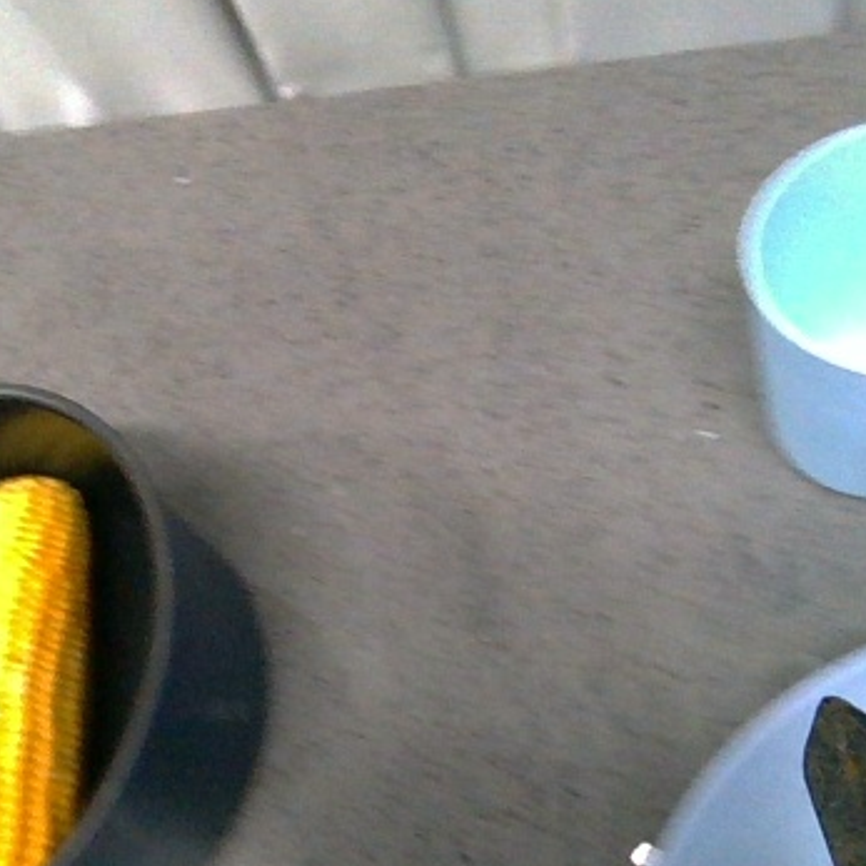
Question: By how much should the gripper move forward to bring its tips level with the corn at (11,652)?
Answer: 0.172 metres more.

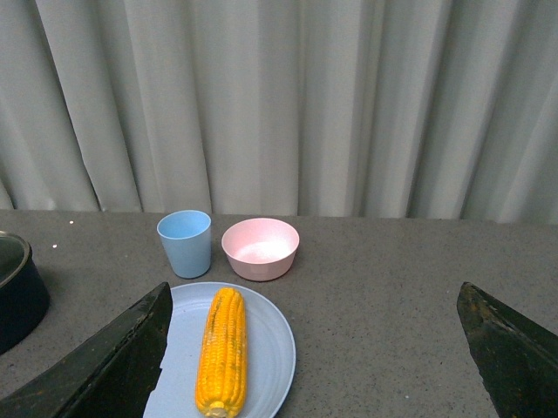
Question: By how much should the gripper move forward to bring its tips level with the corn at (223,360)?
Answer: 0.150 metres more.

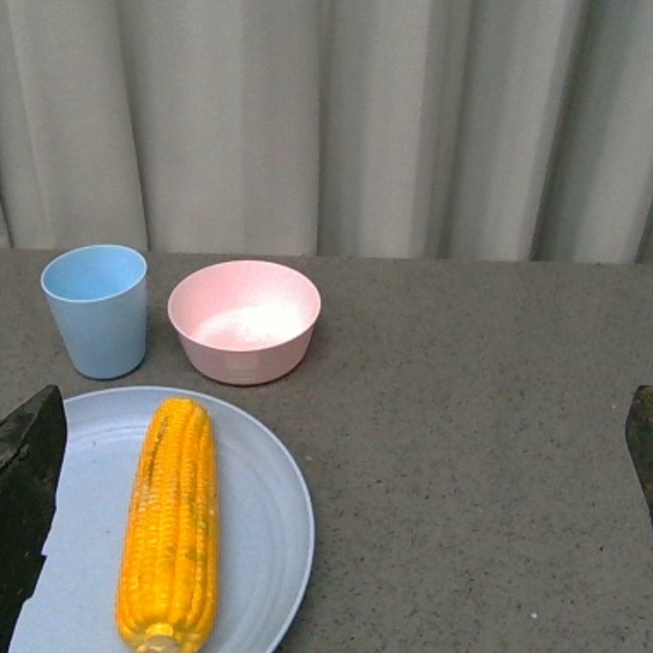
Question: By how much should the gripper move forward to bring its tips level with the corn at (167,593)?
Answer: 0.121 metres more.

